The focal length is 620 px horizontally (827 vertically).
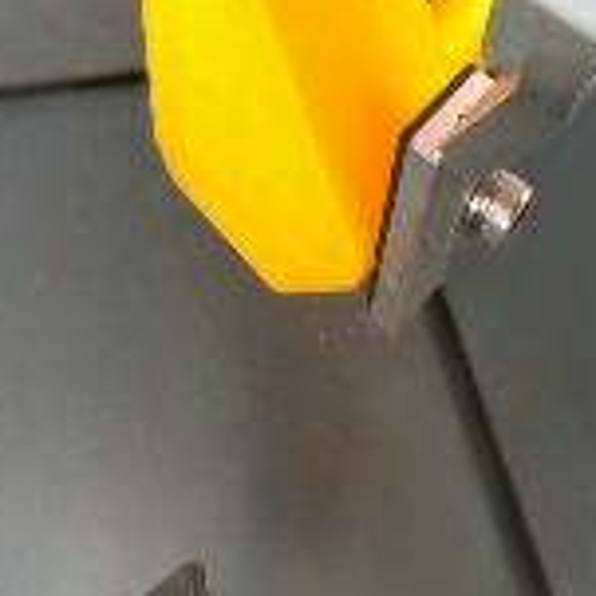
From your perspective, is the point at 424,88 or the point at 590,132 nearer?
the point at 424,88

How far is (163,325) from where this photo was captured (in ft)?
0.86

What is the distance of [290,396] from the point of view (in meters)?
0.25

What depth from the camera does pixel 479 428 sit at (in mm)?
258

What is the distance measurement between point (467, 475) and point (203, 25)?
0.18 meters

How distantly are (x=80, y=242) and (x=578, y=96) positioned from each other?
0.23 metres

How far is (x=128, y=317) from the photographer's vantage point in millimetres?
261

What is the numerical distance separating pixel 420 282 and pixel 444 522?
0.13m

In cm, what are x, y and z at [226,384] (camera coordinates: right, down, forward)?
(-2.9, 2.7, 25.3)

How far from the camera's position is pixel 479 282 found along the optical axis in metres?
0.26

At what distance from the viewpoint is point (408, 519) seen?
0.24 m

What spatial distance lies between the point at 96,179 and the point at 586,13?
0.843 ft

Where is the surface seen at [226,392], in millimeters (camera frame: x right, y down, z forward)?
(-29, 29, 251)

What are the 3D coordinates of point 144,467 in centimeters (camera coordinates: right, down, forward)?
(-5.9, 4.9, 23.3)

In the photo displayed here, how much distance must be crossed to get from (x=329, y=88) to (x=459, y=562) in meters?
0.16

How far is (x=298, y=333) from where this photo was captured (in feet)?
0.88

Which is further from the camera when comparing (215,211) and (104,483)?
(104,483)

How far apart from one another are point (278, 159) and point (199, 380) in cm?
13.6

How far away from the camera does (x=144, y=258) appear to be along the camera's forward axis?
275mm

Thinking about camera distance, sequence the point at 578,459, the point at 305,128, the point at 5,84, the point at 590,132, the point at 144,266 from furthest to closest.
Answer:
the point at 5,84 → the point at 144,266 → the point at 590,132 → the point at 578,459 → the point at 305,128

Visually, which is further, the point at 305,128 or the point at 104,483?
the point at 104,483

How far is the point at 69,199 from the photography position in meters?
0.28

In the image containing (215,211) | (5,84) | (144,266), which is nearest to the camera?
(215,211)
